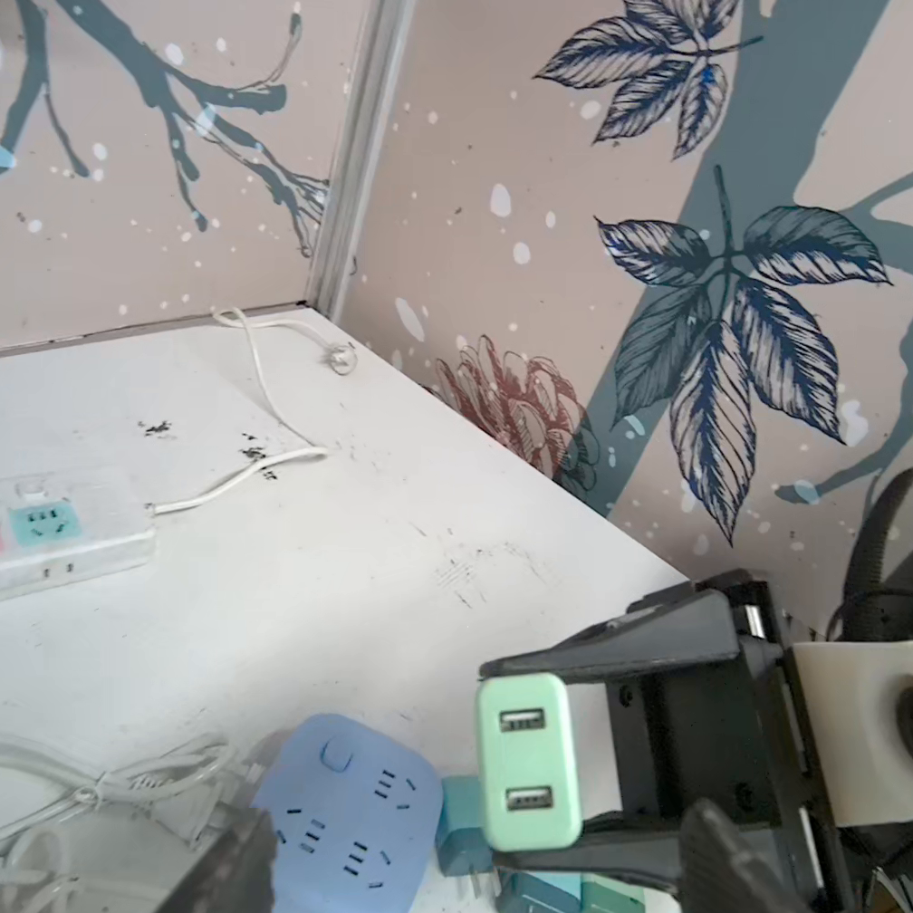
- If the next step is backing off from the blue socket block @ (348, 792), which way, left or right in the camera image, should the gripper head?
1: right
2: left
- 1
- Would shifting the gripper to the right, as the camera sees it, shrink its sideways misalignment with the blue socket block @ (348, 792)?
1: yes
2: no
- 2
